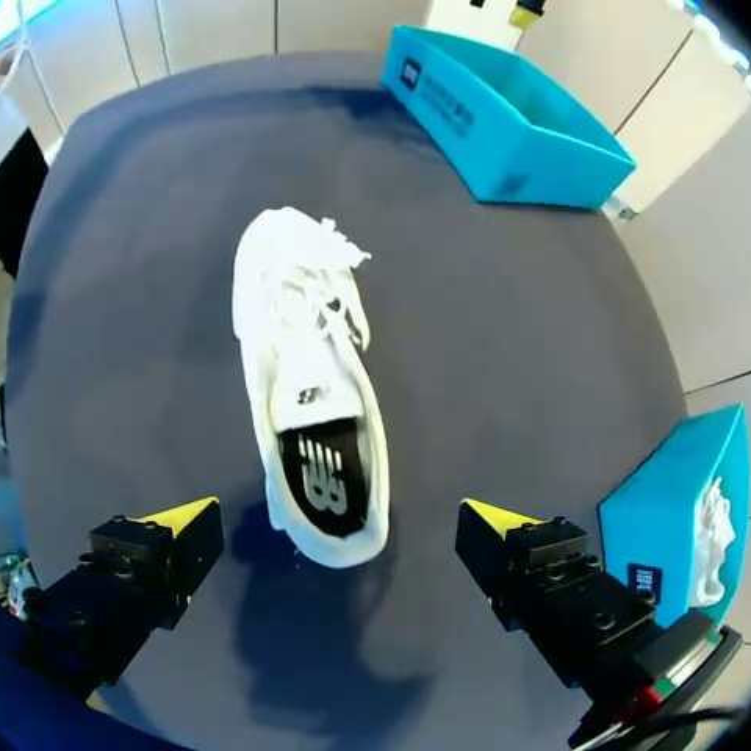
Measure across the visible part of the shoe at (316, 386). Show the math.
Actual size ≈ 7.5 cm
Opposite edges: (247, 393), (370, 382)
Size in the image = sqrt((370 - 247)^2 + (393 - 382)^2) = 123 px
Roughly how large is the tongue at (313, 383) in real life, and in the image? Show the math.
Actual size ≈ 4.6 cm
Opposite edges: (273, 392), (349, 377)
Size in the image = sqrt((349 - 273)^2 + (392 - 377)^2) = 77 px
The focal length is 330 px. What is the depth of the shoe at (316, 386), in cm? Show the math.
Distance = focal length * actual size / size in the image = 330 * 7.5 / 123 = 20.1 cm
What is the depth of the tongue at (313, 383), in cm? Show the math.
Distance = focal length * actual size / size in the image = 330 * 4.6 / 77 = 19.7 cm
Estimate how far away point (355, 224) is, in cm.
32.7
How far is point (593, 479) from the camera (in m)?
0.288
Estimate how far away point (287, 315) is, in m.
0.212
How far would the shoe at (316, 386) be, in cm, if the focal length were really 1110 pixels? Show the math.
Distance = focal length * actual size / size in the image = 1110 * 7.5 / 123 = 67.7 cm
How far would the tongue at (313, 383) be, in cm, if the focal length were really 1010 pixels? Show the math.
Distance = focal length * actual size / size in the image = 1010 * 4.6 / 77 = 60.3 cm
